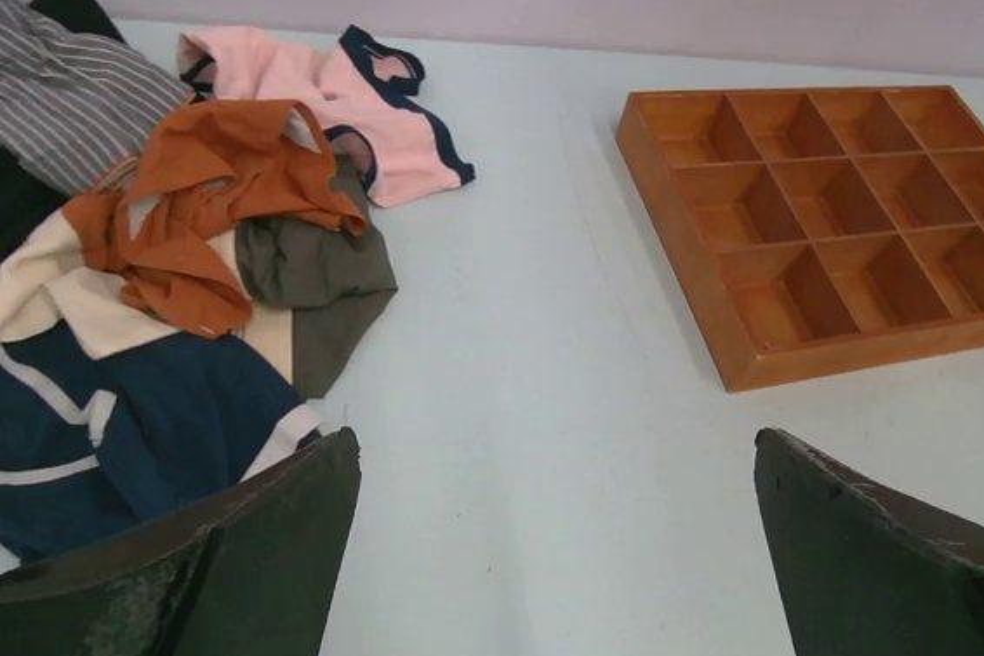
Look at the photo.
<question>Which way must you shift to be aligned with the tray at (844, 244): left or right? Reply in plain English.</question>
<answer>Right!</answer>
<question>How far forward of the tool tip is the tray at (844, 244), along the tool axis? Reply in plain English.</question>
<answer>Approx. 32.2 cm.</answer>
